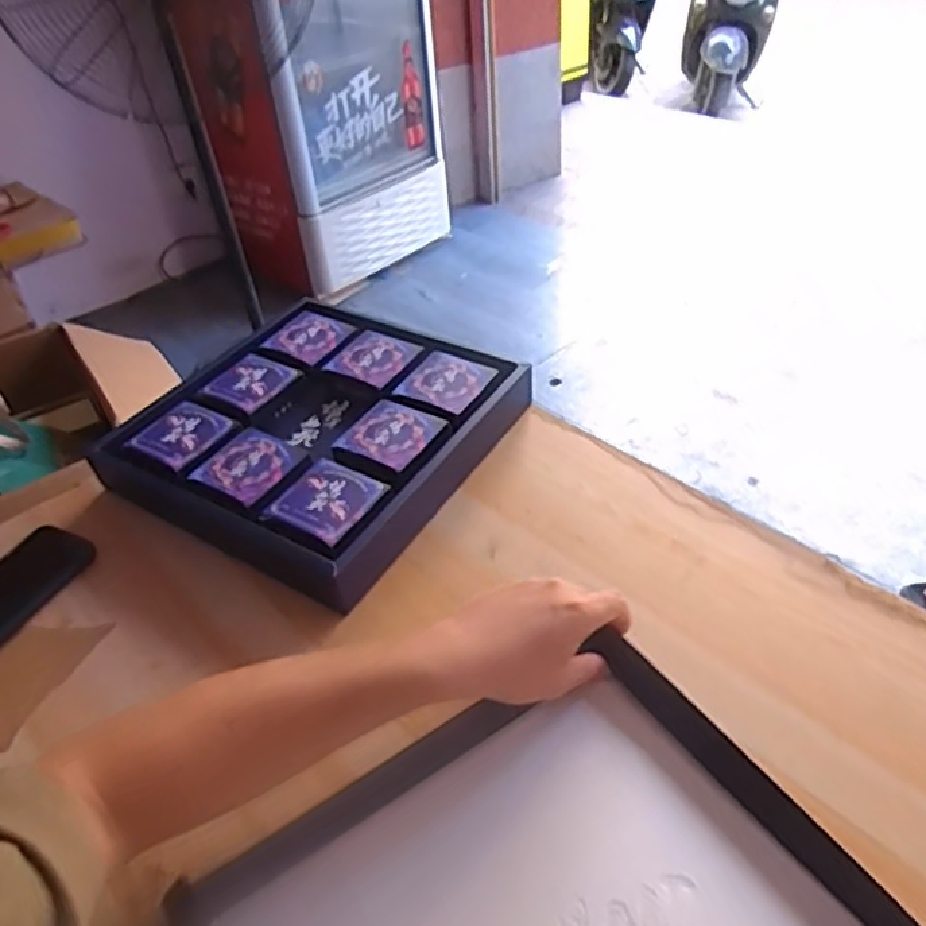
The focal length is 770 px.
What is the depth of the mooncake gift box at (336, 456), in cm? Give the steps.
Endpoints: (90, 461), (530, 371)
Actual size ≈ 49.7 cm
Apparent size = √((530 - 90)² + (461 - 371)²) = 449 px
Distance from the camera = focal length · actual size / apparent size = 770 · 49.7 / 449 = 85.2 cm
